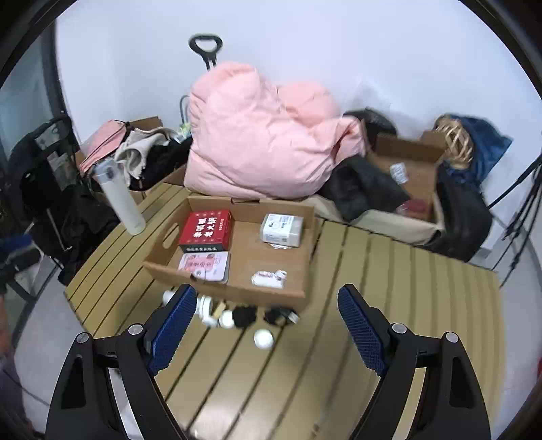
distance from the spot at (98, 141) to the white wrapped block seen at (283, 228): 1.416 m
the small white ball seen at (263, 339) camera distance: 0.303 m
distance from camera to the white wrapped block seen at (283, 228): 0.421 m
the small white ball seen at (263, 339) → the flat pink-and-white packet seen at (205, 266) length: 0.186 m
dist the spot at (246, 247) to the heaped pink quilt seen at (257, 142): 0.238 m
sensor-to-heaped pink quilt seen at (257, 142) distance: 0.445 m
